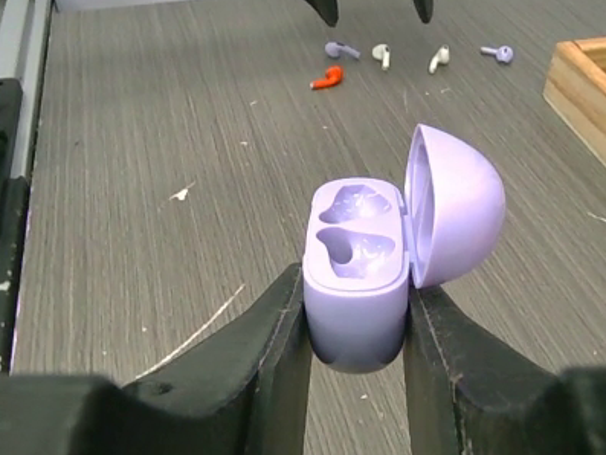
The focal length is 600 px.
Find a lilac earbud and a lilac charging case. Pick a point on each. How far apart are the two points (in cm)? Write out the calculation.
Lilac earbud: pixel (504, 54), depth ≈ 56.1 cm
Lilac charging case: pixel (379, 238), depth ≈ 12.1 cm
Difference in the image plane ≈ 19.6 cm
Depth difference = 56.1 - 12.1 = 44.0 cm
Distance = √(difference in the image plane² + depth difference²) = √(19.6² + 44.0²) = 48.2 cm
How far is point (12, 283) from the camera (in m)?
0.351
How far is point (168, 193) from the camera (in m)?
0.413
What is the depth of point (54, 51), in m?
0.553
